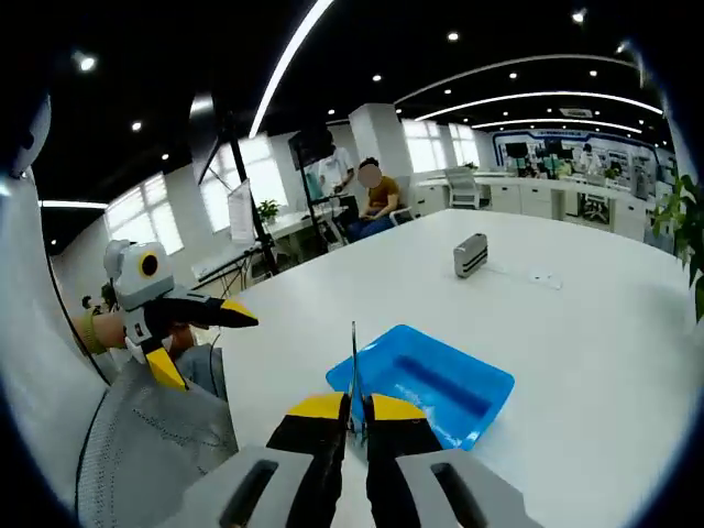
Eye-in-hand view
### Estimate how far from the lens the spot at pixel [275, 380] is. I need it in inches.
12.4 in.

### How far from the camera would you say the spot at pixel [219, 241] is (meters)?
3.595 m.

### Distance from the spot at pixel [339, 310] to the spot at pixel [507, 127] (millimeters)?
7348 mm.

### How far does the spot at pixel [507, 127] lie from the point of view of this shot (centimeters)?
441.5 cm.

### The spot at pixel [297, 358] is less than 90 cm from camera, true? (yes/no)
Yes.

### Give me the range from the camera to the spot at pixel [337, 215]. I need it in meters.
2.221 m.

